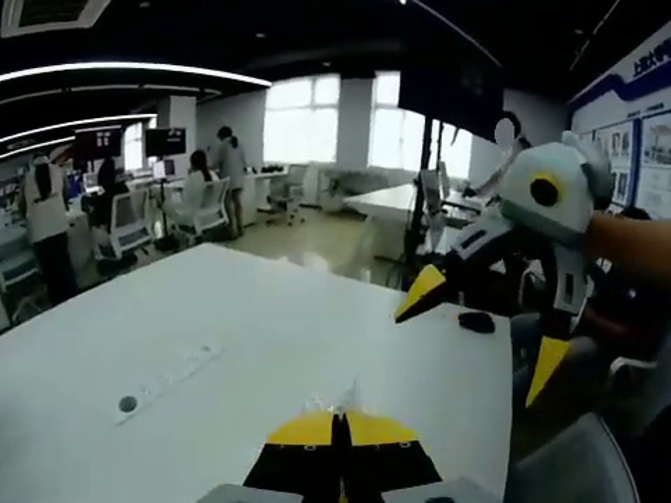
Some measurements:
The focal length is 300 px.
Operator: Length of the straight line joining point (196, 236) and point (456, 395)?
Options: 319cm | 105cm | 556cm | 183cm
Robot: 319cm
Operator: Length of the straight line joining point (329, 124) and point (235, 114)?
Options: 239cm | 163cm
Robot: 239cm
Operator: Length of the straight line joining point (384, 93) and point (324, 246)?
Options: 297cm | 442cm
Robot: 297cm
